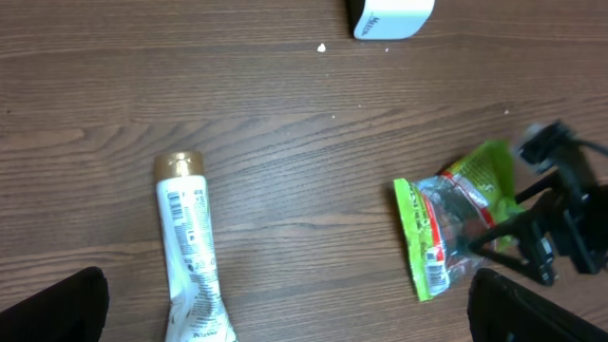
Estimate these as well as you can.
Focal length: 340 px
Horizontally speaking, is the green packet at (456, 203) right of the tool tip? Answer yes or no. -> Yes.
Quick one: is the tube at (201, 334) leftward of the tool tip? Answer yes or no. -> Yes.
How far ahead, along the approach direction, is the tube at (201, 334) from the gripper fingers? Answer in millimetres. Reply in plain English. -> Along where the gripper points, the separation between its tips and the tube at (201, 334) is 137 mm.
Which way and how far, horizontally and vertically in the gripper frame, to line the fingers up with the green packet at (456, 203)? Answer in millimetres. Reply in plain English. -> To center the green packet at (456, 203) on the tool axis, the gripper moves 203 mm to the right and 142 mm down.
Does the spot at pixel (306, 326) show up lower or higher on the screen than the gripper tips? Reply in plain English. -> In the camera image, the spot at pixel (306, 326) appears lower than the gripper tips.
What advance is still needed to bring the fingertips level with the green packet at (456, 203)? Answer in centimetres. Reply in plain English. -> Depth-wise, along the approach, the green packet at (456, 203) lies in front of the fingers by 27.0 cm.
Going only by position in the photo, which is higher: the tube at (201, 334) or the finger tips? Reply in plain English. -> In the photo, the finger tips appear higher than the tube at (201, 334).
